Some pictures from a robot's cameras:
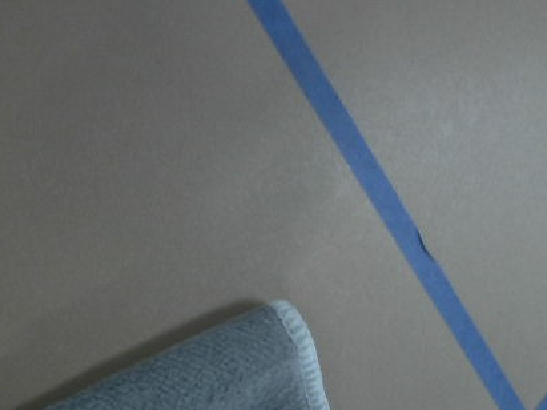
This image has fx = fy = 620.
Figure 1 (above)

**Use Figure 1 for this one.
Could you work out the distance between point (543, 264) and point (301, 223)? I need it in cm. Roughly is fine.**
12 cm

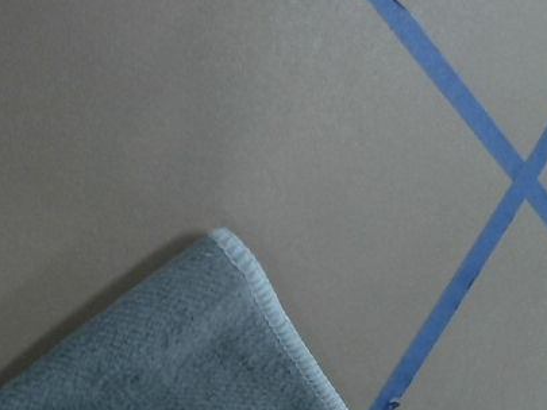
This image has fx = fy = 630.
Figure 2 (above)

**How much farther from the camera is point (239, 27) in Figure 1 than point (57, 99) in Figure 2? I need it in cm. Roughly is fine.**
3 cm

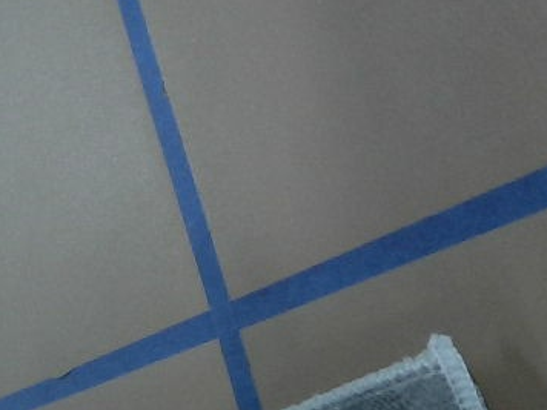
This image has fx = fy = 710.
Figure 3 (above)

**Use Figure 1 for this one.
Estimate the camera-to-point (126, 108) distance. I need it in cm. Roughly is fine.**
18 cm

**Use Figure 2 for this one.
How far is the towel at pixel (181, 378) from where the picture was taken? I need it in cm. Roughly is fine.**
19 cm

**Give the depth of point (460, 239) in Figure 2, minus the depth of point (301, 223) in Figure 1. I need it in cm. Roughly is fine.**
4 cm

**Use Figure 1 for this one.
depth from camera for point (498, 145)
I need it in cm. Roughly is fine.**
25 cm

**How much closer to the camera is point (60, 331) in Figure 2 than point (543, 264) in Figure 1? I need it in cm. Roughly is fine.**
9 cm

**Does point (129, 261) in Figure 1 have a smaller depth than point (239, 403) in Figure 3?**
Yes

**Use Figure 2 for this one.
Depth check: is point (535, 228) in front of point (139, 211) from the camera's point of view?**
No

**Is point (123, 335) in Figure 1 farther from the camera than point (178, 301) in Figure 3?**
No

